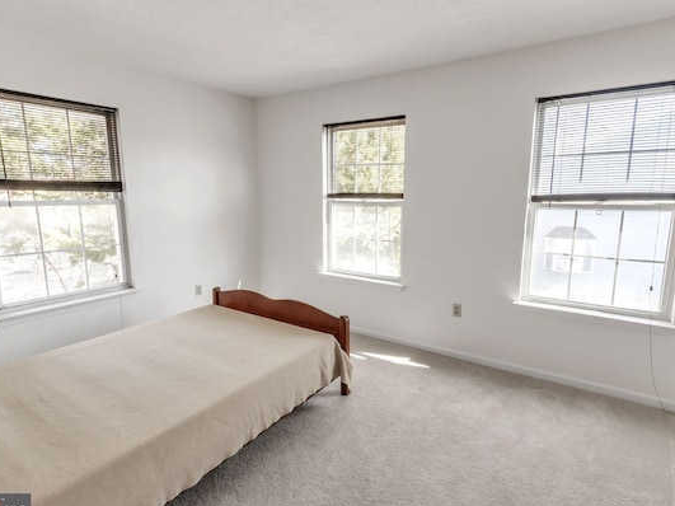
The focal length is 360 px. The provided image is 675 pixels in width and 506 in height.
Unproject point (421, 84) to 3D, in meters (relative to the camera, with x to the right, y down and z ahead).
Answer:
(0.70, -1.39, 2.98)

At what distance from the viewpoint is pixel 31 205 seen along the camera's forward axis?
8.84 ft

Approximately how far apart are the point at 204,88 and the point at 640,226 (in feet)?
12.4

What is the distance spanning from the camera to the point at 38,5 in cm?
209

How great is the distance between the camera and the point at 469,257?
2.93 m

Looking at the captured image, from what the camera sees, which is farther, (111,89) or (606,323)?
(111,89)

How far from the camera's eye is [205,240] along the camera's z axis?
3.79 metres

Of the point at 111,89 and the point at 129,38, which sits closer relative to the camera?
the point at 129,38

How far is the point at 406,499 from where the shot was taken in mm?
1661

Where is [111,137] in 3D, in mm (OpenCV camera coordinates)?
(-1842, -940, 3042)

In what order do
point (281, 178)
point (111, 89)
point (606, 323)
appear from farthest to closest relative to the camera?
point (281, 178) → point (111, 89) → point (606, 323)

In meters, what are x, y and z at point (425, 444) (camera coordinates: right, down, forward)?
(0.49, 1.06, 2.02)

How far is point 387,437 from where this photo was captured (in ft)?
6.81

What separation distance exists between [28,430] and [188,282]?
2.27 metres

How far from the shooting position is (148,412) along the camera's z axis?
1584mm

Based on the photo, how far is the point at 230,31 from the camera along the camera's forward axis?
2350mm

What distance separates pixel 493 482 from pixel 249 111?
392 centimetres

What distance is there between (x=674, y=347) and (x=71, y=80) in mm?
4524

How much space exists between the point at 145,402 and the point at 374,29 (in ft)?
8.02

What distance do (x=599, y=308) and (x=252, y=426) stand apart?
2.40 meters

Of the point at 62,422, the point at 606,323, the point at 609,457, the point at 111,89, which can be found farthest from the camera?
the point at 111,89

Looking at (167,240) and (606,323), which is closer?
(606,323)

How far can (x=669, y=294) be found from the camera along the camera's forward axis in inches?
89.0
